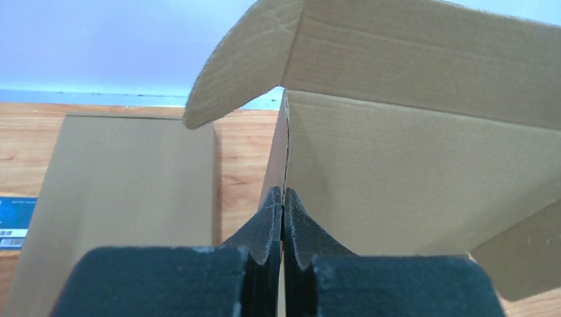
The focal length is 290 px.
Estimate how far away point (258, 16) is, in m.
0.102
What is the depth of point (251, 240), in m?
0.082
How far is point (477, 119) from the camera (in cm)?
16.1
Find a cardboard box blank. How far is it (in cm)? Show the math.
Pixel: (127, 195)
Opposite edges: (33, 215), (213, 221)
Span in pixels = √((213 − 33)² + (221 − 215)²) = 180 px
True span ≈ 18.4 cm
Distance from the camera = focal length × true span ÷ span in pixels = 290 × 18.4 ÷ 180 = 29.6 cm
